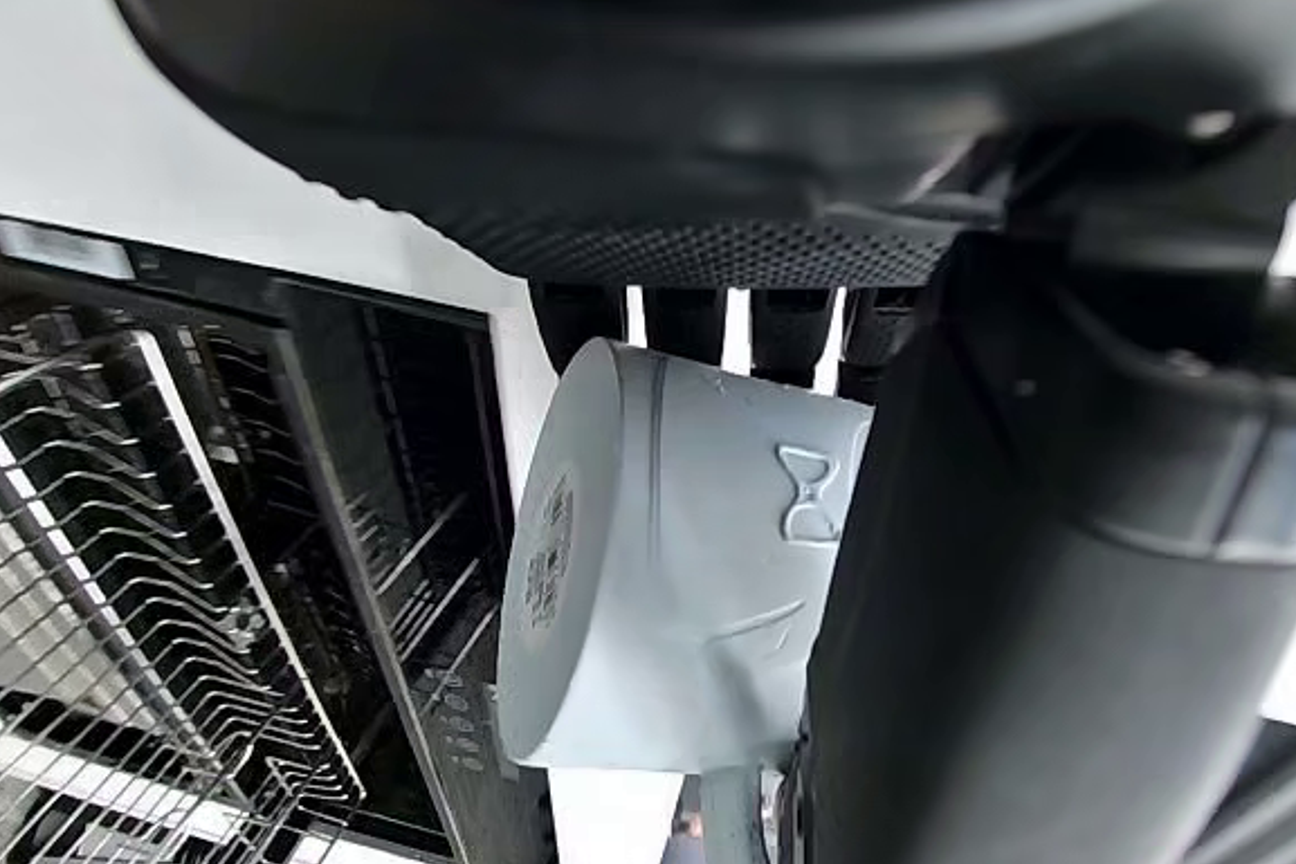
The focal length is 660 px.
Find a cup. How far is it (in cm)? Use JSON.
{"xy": [674, 566], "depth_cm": 9.2}
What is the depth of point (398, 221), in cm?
21.2
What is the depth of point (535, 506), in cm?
12.7
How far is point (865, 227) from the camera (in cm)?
7.2
